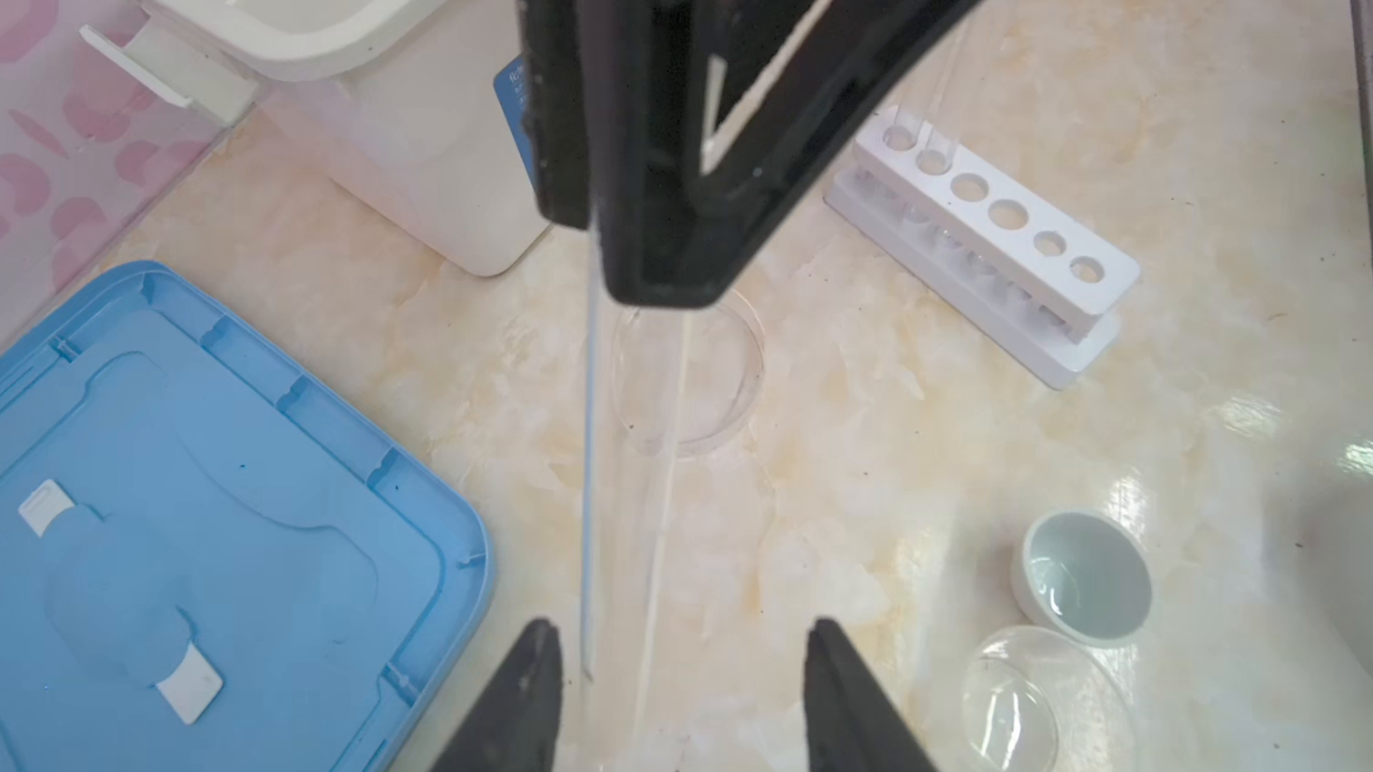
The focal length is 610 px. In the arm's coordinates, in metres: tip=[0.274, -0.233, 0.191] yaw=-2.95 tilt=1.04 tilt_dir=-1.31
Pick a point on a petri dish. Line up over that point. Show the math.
Petri dish: pixel (1047, 720)
Where the gripper would land: (724, 699)
Gap right in the image ≈ 0.124 m
Gap up in the image ≈ -0.009 m
Image right, in the arm's axes = (cos(yaw), sin(yaw)) = (cos(-2.95), sin(-2.95)) = (-0.982, -0.190)
Image up, in the arm's axes = (-sin(yaw), cos(yaw)) = (0.190, -0.982)
Move = gap right × image right + gap up × image up = 0.124 × (-0.982, -0.190) + (-0.009) × (0.190, -0.982) = (-0.123, -0.015) m
Target = tip + move = (0.274, -0.233) + (-0.123, -0.015) = (0.151, -0.248) m
Distance to move = √((-0.123)² + (-0.015)²) = 0.124 m
Lined up before moving (within 0.02 m)? 0.124 ≥ 0.02, so no
